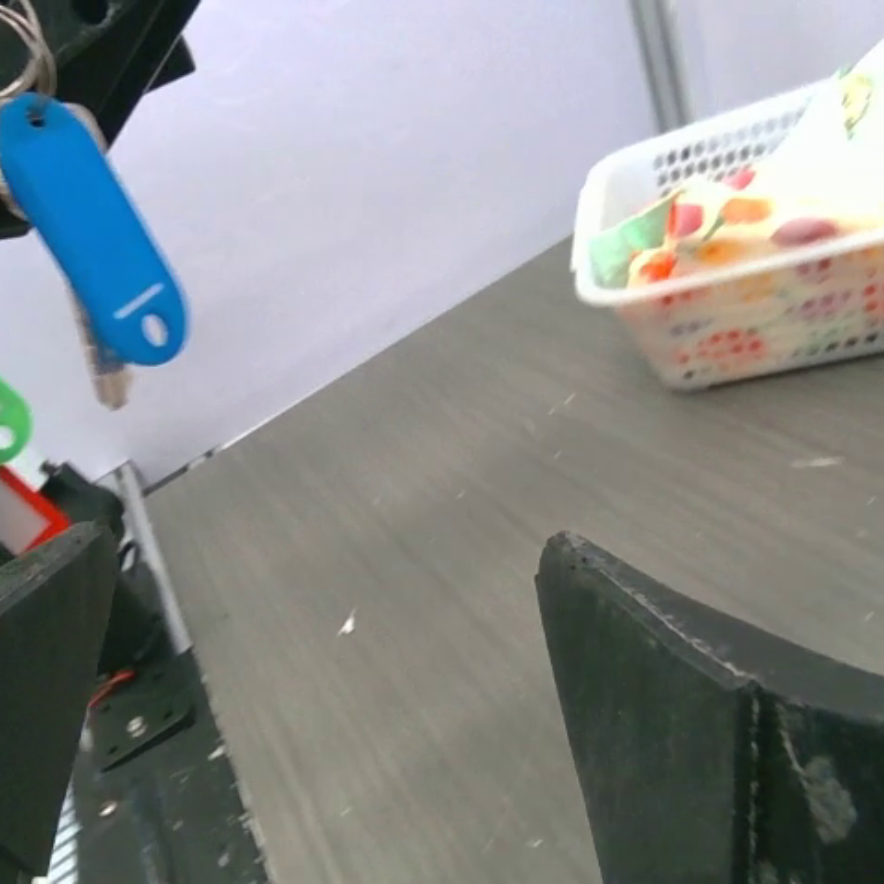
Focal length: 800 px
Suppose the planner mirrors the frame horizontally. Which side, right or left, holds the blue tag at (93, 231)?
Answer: right
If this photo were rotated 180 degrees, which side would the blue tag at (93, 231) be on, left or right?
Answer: right
